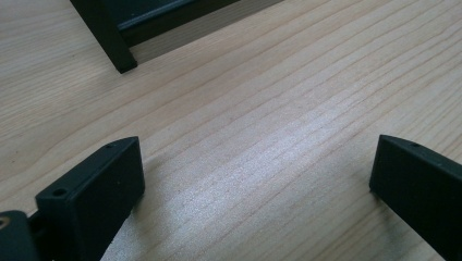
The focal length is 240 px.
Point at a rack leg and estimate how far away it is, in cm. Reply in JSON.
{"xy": [108, 41], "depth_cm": 10.5}
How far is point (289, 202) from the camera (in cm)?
9.3
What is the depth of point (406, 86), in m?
0.12
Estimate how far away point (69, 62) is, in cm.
12.5
